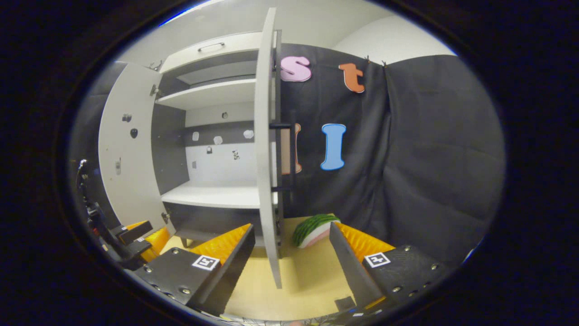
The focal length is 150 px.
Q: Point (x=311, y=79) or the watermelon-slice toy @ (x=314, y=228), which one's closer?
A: watermelon-slice toy @ (x=314, y=228)
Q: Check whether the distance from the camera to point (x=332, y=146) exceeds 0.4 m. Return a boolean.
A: true
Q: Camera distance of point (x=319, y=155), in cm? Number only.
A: 79
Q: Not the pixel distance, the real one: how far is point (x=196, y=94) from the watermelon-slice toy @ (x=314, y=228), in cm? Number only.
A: 81
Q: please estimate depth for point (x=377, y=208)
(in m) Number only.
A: 0.87
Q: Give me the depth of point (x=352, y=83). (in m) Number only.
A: 0.68
